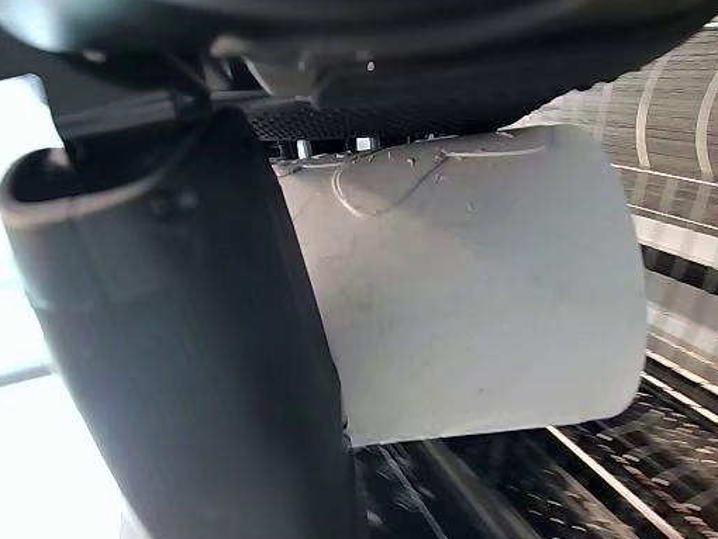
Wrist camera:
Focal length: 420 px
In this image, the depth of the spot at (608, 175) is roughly 0.08 metres.
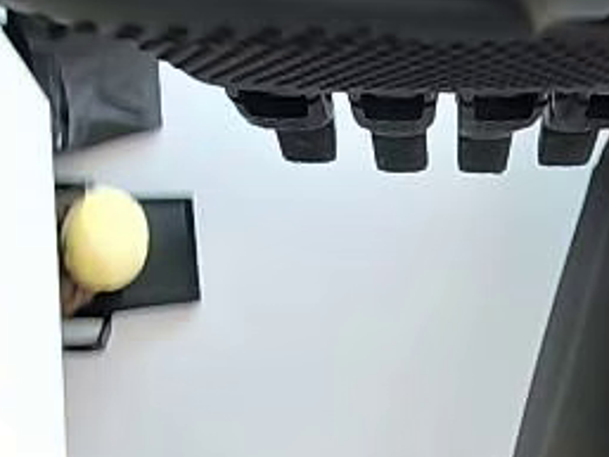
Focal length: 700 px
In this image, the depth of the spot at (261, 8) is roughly 0.06 metres.
